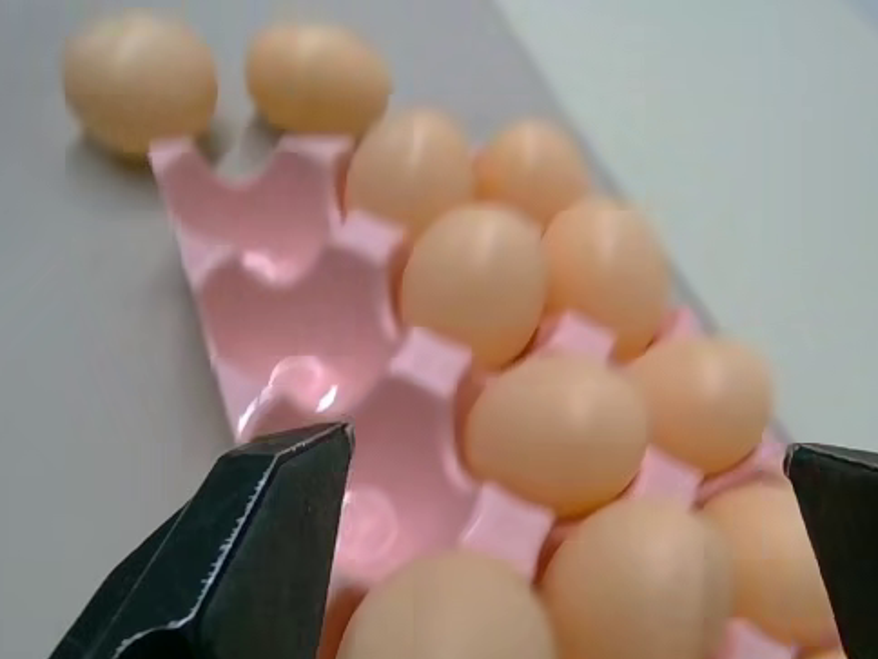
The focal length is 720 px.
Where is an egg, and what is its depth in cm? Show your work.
Location: (140, 86)
Opposite edges: (69, 108), (211, 53)
Size in the image = √((211 - 69)² + (108 - 53)²) = 152 px
True size ≈ 4.8 cm
Depth = focal length · true size / size in the image = 720 · 4.8 / 152 = 22.7 cm
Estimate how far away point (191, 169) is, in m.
0.201
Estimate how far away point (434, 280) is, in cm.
18.2
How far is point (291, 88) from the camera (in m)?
0.237
